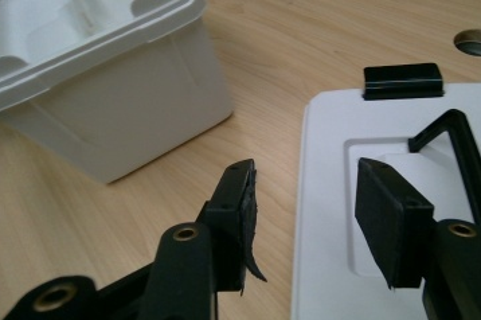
(1) How long is the black latch near column 403, row 81 in actual size?
Solution: 0.065 meters
(2) Estimate the black latch near column 403, row 81's real width, not how big it looks in the image.
Solution: 0.032 meters
(3) Depth estimate for the black latch near column 403, row 81, please.
Solution: 0.256 meters
(4) Find the depth of the white bin lid near column 414, row 167.
Solution: 0.226 meters
